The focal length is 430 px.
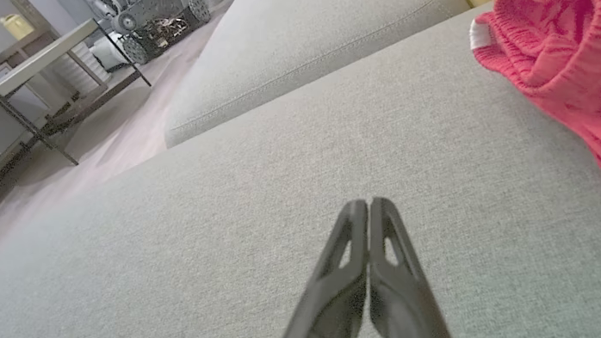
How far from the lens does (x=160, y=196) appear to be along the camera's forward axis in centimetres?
43.8

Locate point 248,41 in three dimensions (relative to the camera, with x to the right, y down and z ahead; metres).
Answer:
(-0.091, -0.230, 0.792)

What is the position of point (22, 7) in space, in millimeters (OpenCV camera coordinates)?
(-1905, -1120, 3208)

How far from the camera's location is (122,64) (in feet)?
11.932

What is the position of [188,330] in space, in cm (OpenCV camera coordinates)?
(-6.9, 10.1, 27.5)

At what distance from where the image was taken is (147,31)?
3334 mm

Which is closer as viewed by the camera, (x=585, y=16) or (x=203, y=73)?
(x=585, y=16)

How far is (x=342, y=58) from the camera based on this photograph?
644mm

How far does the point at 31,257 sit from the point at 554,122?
55.1 cm

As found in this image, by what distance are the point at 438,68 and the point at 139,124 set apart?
207.7 centimetres

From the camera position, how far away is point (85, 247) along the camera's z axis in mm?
448

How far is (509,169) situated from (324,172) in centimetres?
13.4

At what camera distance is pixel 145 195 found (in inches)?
18.35

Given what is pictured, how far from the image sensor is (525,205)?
0.663ft

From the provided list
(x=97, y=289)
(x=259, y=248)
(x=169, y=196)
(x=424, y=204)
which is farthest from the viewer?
(x=169, y=196)

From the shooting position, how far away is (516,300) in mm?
176

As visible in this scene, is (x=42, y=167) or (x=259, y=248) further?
(x=42, y=167)

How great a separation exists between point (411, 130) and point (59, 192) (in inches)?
82.08

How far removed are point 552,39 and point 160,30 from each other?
137.88 inches

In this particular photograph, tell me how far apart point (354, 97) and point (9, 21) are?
334.7cm

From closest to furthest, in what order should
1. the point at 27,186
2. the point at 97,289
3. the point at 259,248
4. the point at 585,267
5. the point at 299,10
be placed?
the point at 585,267 < the point at 259,248 < the point at 97,289 < the point at 299,10 < the point at 27,186

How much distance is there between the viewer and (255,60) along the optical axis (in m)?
0.726

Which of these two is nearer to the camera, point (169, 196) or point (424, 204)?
point (424, 204)
